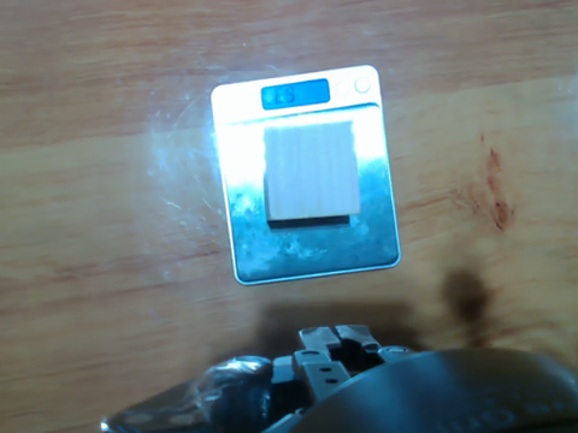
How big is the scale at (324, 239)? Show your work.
True span: about 12.6 cm
Opposite edges: (293, 76), (318, 276)
Span in the image = sqrt((318 - 293)^2 + (276 - 76)^2) = 202 px
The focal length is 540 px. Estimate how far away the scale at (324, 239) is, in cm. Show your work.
Depth = focal length * true span / span in the image = 540 * 12.6 / 202 = 33.7 cm
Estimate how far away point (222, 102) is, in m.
0.35
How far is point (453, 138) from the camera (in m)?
0.35
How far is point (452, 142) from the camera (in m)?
0.35
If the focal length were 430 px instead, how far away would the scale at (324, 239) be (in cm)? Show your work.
Depth = focal length * true span / span in the image = 430 * 12.6 / 202 = 26.8 cm
